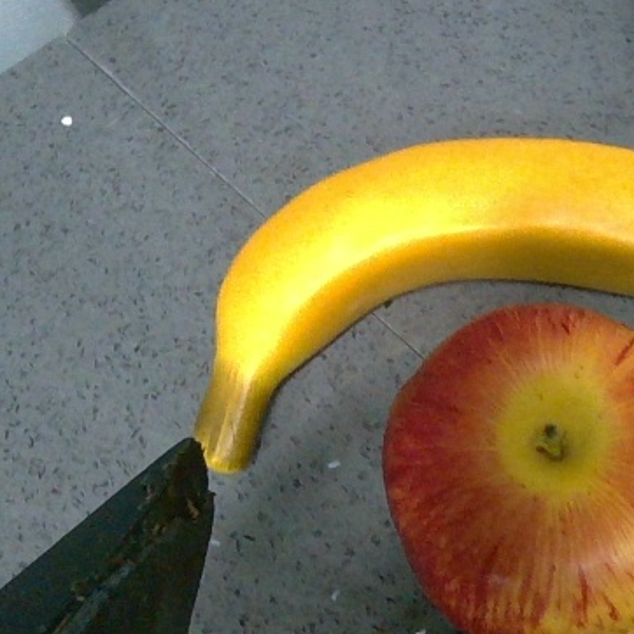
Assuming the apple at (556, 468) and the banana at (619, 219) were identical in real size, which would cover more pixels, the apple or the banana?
the apple
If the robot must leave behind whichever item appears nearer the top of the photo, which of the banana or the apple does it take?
the apple
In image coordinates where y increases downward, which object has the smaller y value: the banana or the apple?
the banana
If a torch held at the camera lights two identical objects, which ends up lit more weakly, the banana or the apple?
the banana
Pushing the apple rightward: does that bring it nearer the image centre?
no
